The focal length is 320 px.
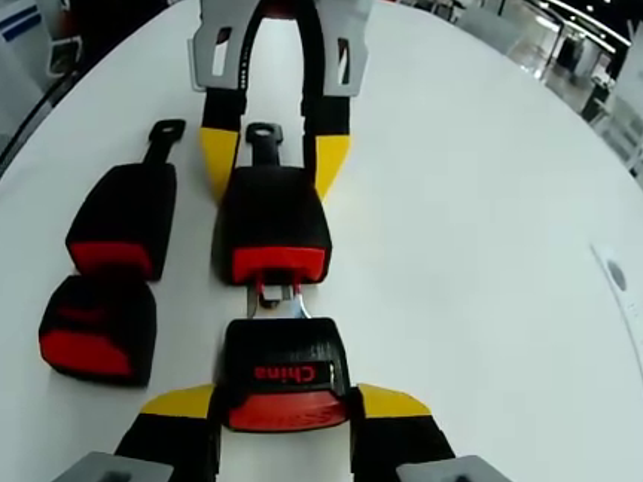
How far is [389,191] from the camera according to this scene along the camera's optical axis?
231 millimetres

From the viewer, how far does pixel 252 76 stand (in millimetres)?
323

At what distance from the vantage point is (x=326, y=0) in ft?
0.443

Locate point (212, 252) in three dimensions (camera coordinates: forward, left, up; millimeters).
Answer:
(169, 61, -6)

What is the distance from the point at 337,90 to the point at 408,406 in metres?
0.160

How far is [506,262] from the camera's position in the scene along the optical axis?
0.211 meters

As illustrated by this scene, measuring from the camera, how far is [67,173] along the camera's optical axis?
184 millimetres

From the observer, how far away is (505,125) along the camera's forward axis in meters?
0.389

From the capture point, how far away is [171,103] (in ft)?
0.863

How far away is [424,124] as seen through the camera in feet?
1.043

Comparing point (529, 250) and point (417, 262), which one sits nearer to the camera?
point (417, 262)

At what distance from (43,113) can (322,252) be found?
13.77 inches

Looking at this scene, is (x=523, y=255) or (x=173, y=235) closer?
(x=173, y=235)

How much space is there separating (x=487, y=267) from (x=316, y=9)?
0.198 meters

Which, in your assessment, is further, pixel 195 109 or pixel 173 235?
pixel 195 109

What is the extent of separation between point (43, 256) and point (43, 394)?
0.295ft

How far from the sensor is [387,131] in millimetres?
289

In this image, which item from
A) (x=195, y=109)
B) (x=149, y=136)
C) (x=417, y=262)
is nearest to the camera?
(x=417, y=262)

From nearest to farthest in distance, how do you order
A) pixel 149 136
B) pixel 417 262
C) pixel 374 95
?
pixel 417 262
pixel 149 136
pixel 374 95

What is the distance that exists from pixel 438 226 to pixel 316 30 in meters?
0.154

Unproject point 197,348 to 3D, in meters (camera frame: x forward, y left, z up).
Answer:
(0.135, 0.057, -0.052)

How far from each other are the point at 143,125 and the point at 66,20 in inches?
67.06

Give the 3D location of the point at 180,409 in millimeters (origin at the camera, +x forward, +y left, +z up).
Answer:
(78, 40, -52)
